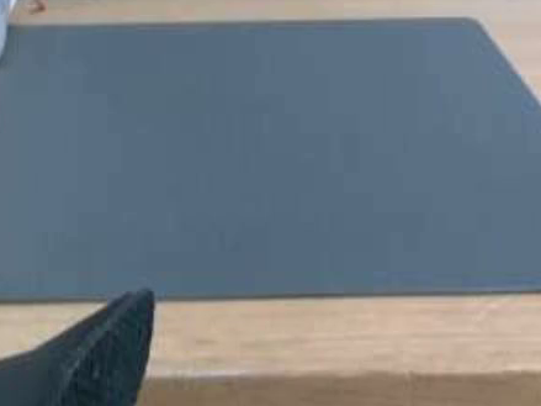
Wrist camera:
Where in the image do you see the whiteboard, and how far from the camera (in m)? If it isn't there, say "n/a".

n/a

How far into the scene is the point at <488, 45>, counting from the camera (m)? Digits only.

0.455

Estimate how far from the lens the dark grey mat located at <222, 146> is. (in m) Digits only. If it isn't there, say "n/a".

0.328

